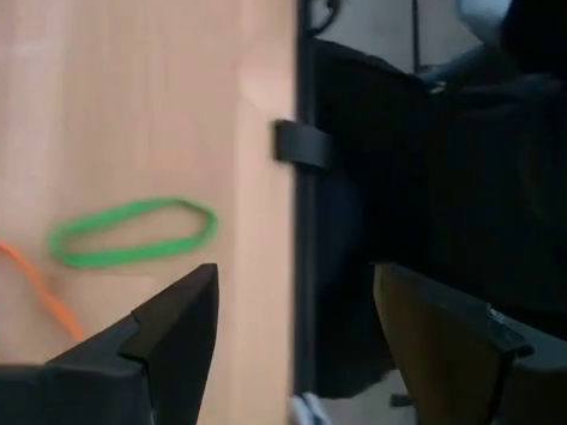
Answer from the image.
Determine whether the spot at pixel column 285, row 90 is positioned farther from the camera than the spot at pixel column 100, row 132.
Yes
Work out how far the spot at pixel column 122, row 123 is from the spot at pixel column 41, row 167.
41 millimeters
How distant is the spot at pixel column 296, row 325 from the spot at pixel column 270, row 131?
121 millimeters
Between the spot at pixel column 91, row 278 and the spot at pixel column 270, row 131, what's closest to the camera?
The spot at pixel column 91, row 278
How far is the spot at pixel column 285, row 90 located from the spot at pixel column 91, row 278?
163 millimeters
